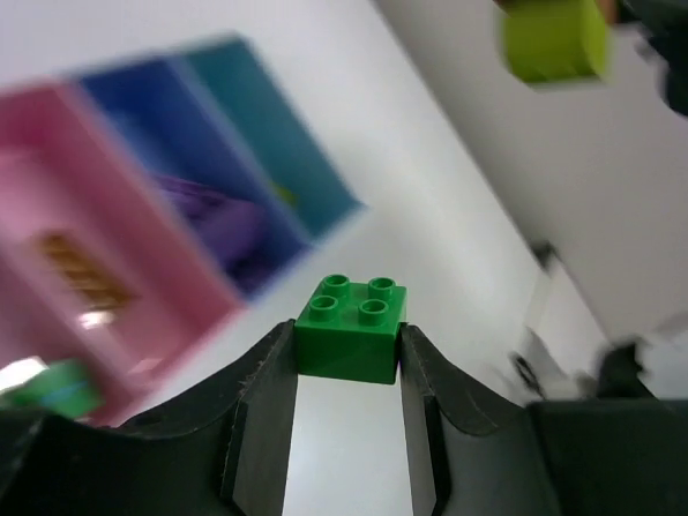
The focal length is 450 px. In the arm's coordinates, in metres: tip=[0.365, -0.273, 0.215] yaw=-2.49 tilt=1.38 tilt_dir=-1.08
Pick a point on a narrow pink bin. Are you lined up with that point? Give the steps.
Narrow pink bin: pixel (66, 181)
Where the gripper would land if lowered vertically: (348, 333)
Gap right in the image ≈ -0.086 m
Gap up in the image ≈ 0.131 m
Image right, in the arm's axes = (cos(yaw), sin(yaw)) = (cos(-2.49), sin(-2.49)) = (-0.795, -0.606)
Image up, in the arm's axes = (-sin(yaw), cos(yaw)) = (0.606, -0.795)
Move = gap right · image right + gap up · image up = -0.086 · (-0.795, -0.606) + 0.131 · (0.606, -0.795) = (0.148, -0.052) m
Target = tip + move = (0.365, -0.273) + (0.148, -0.052) = (0.513, -0.325) m
Distance to move = √(0.148² + (-0.052)²) = 0.157 m
Lined up (within 0.02 m)? 0.157 ≥ 0.02, so no
